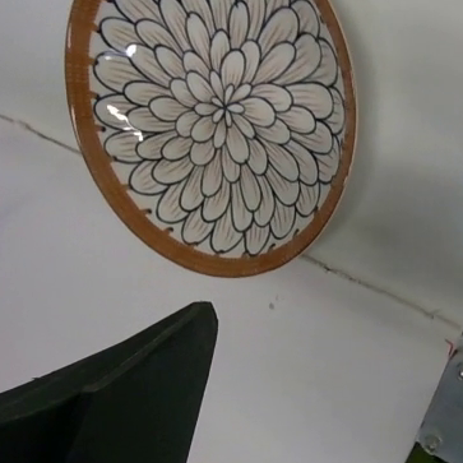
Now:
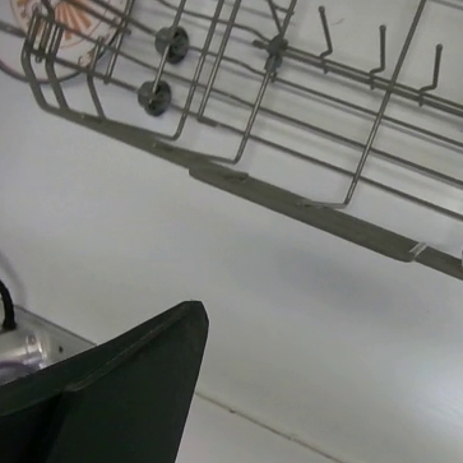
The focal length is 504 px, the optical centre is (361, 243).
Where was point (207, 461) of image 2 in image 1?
[124, 246]
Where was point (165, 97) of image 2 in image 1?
out of view
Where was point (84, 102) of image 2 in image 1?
out of view
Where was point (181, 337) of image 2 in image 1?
on the gripper
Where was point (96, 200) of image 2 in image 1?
out of view
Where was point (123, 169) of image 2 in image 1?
out of view
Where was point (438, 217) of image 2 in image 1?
out of view
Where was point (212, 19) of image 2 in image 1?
out of view
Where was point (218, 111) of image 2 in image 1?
out of view
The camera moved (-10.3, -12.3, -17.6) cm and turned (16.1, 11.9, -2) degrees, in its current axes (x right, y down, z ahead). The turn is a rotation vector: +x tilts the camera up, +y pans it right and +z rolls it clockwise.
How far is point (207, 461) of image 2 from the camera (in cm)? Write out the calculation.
Same point in image 1: (124, 246)
Lens distortion: small
Without the rotation = (124, 246) rotated by (-16.1, -11.9, 2) degrees = (-38, 391)
Shift in x = -38 - 207 = -245 px
Pixels from centre = -38 - 361 = -399 px
Depth = (focal length * move right - pixels from centre * move ahead) / shift = (504 * (-10.3) - (-399) * (-17.6)) / (-245) = (-5191.2 - 7022.4) / (-245) = -12213.6 / (-245) = 49.9 cm
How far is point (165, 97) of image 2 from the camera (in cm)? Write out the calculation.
Same point in image 1: out of view, so can't triangulate
Depth by eye ~ 48.0 cm
